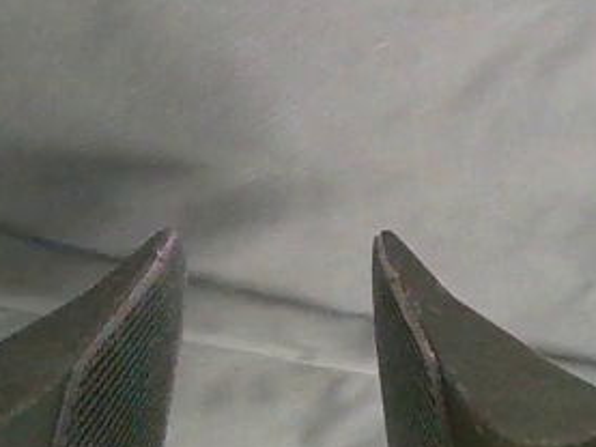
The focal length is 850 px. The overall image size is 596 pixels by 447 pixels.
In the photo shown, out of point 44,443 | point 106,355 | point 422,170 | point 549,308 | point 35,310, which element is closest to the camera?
point 44,443

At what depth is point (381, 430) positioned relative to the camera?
0.747 ft

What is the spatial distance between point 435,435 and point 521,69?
133 mm

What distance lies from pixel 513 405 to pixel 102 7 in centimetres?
10.5

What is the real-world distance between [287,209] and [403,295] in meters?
0.075

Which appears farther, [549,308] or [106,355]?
[549,308]

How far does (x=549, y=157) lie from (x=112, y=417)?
0.465 feet

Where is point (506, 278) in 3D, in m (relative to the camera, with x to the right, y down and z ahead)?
(0.054, 0.014, 0.219)

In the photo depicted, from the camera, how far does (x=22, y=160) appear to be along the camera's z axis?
6.12 inches

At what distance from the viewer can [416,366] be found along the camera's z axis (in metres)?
0.090

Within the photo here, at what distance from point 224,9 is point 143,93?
0.022 m

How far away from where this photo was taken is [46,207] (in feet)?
0.530

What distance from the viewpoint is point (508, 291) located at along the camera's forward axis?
0.728 ft

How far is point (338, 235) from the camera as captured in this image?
192 mm

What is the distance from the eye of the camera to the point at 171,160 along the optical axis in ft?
0.548

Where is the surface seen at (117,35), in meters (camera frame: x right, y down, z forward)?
(-0.033, -0.034, 0.151)

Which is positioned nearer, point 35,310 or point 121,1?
point 121,1

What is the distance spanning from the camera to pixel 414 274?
0.397 ft

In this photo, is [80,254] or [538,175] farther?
[538,175]

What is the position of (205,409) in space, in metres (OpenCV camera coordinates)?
(-0.021, 0.043, 0.201)

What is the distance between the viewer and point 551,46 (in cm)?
19.0

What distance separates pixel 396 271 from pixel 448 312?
0.056ft

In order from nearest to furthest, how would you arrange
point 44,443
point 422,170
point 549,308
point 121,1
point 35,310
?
point 44,443 < point 121,1 < point 35,310 < point 422,170 < point 549,308
